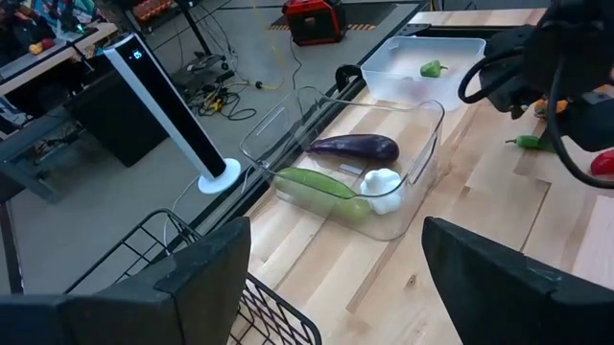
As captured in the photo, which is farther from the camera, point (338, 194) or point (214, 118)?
point (214, 118)

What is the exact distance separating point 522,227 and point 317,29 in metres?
2.769

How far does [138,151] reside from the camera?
8.235ft

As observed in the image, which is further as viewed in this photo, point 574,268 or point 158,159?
point 158,159

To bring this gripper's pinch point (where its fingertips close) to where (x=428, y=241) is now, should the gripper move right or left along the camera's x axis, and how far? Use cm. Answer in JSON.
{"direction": "right", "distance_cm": 2.9}

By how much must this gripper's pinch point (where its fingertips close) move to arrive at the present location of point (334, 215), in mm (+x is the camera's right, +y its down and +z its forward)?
(24, 37, 327)

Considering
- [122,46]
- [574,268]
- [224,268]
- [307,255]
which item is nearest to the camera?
[224,268]

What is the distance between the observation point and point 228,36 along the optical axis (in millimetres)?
3807

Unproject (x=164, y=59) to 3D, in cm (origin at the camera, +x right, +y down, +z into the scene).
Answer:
(-166.4, -132.4, 353.4)

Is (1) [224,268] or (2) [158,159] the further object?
(2) [158,159]

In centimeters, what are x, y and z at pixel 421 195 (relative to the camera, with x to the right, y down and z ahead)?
(15.3, 2.7, 42.6)

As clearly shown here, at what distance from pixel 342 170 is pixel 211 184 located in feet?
5.169

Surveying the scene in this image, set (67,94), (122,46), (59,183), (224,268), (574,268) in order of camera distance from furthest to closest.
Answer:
(59,183), (67,94), (122,46), (574,268), (224,268)

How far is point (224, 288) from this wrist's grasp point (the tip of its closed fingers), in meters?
0.044

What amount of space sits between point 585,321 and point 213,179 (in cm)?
197.4

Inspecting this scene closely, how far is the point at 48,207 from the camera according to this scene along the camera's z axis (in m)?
2.469

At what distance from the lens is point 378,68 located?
24.31 inches

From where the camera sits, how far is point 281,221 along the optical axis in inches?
18.63

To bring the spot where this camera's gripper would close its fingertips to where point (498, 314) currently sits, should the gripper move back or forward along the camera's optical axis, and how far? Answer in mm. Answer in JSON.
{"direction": "back", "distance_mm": 39}

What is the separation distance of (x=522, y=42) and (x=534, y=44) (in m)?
0.126

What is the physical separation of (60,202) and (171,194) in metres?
1.146

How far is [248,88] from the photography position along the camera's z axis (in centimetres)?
273.1

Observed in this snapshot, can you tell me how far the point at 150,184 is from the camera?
2216 millimetres

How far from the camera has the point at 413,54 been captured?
62.9 centimetres

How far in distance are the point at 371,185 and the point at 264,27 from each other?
12.408 feet

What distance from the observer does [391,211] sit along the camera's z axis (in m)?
0.419

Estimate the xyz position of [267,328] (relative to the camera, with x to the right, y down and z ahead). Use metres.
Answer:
(-0.050, 0.181, 0.365)
